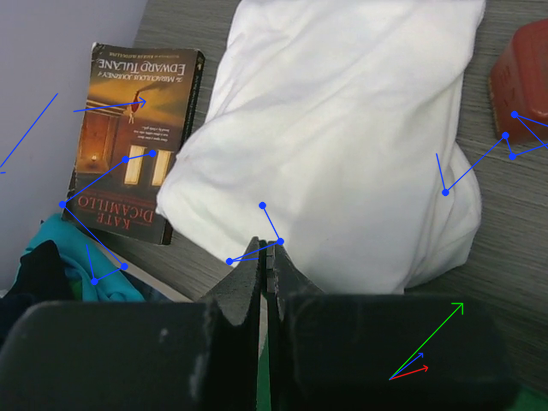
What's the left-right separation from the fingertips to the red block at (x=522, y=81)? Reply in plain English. 142 mm to the right or so.
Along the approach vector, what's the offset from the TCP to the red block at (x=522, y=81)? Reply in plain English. 89 mm along the approach axis.
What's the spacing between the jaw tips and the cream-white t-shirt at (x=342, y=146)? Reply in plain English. Distance is 133 mm.
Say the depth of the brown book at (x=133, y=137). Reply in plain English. 349 mm, roughly.
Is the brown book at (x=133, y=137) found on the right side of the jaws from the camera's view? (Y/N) N
